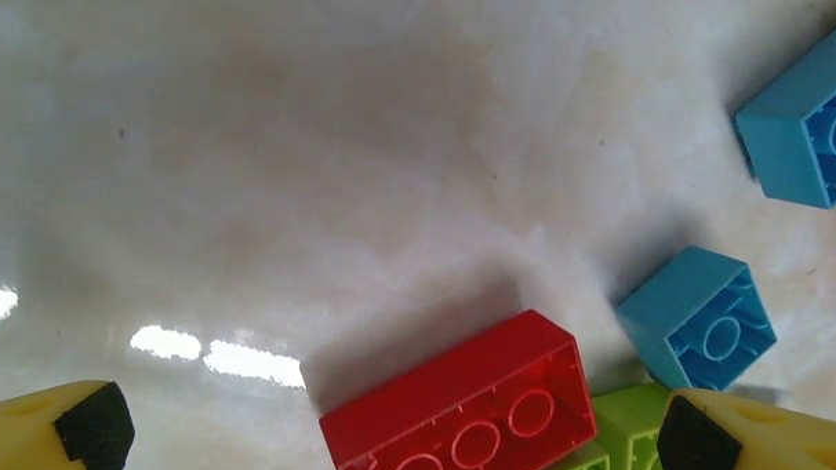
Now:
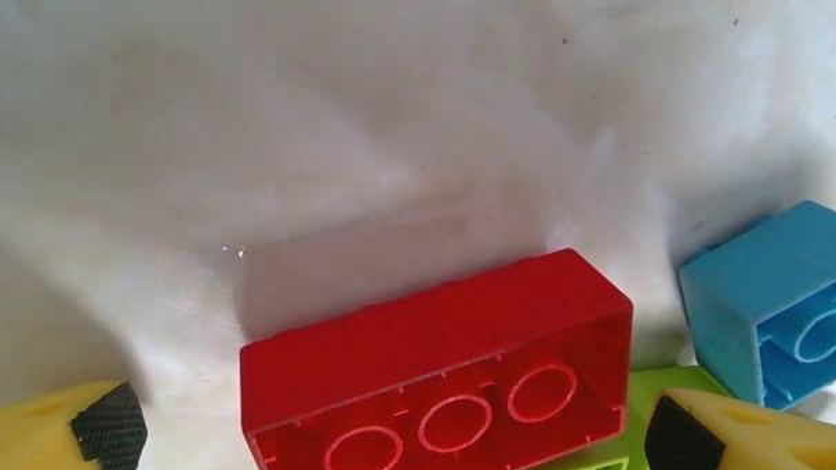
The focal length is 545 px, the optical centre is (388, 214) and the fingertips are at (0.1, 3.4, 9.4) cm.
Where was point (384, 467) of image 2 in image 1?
out of view
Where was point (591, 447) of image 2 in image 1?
[577, 450]
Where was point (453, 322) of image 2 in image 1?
[460, 372]
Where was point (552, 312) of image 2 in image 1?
[524, 352]
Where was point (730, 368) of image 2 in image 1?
[668, 376]
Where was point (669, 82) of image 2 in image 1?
[570, 187]
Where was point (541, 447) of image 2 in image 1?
[541, 455]
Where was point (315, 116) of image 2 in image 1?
[345, 254]
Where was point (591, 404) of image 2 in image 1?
[568, 416]
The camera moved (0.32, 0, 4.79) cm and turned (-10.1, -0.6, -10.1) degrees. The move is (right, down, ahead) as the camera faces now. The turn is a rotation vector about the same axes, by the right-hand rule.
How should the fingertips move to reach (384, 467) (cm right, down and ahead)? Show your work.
In image 1: out of view, so can't triangulate
Depth ≈ 9.1 cm
Right of the camera = (x - centre x) * depth / focal length = (384 - 388) * 9.1 / 545 = -0.1 cm
Down from the camera = (y - centre y) * depth / focal length = (467 - 214) * 9.1 / 545 = 4.2 cm
Offset = (right, down, depth) - fingertips = (-0.1, 4.2, 9.1) - (0.1, 3.4, 9.4) = (-0.2, 0.8, -0.3) cm
Between the fingers? yes
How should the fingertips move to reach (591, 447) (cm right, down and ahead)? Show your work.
In image 1: (577, 450)
Lens distortion: small
Without the rotation = (577, 450) rotated by (10.1, 0.6, 10.1) degrees = (538, 371)
Parallax in y = 371 - 447 = -76 px
Pixels from centre = 371 - 214 = 157 px
Depth = (focal length * move down - pixels from centre * move ahead) / parallax = (545 * 0 - 157 * 4.79) / (-76) = (0 - 752.03) / (-76) = -752.03 / (-76) = 9.9 cm
Right of the camera = (x - centre x) * depth / focal length = (591 - 388) * 9.9 / 545 = 3.7 cm
Down from the camera = (y - centre y) * depth / focal length = (447 - 214) * 9.9 / 545 = 4.2 cm
Offset = (right, down, depth) - fingertips = (3.7, 4.2, 9.9) - (0.1, 3.4, 9.4) = (3.6, 0.8, 0.5) cm
Between the fingers? maybe
